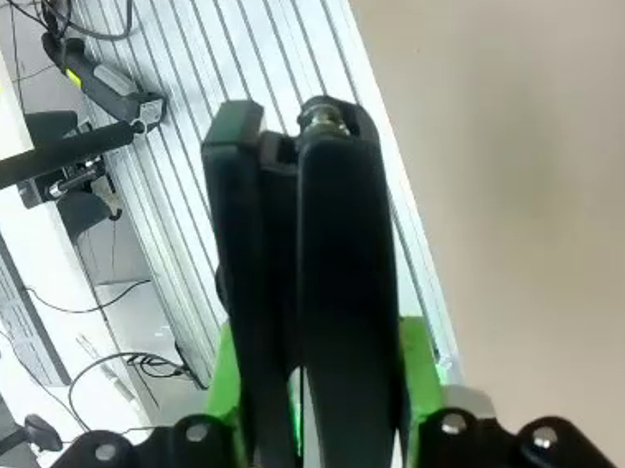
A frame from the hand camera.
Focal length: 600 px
**Question:** I'd like the distance from the camera to pixel (164, 70). Measure in centimeters.
**Answer:** 61.4 cm

**Question:** I'd like the distance from the camera to pixel (482, 365). Measure in centimeters.
**Answer:** 34.7 cm

**Question:** I'd like the distance from the camera to pixel (112, 356). Measure in centimeters.
**Answer:** 72.6 cm

**Question:** I'd like the distance from the camera to pixel (225, 394). Measure in centimeters.
**Answer:** 12.1 cm

**Question:** I'd like the distance from the camera to pixel (576, 12). Measure in centimeters.
**Answer:** 25.3 cm

**Question:** I'd like the distance from the camera to pixel (515, 178). Measure in centimeters.
**Answer:** 29.9 cm

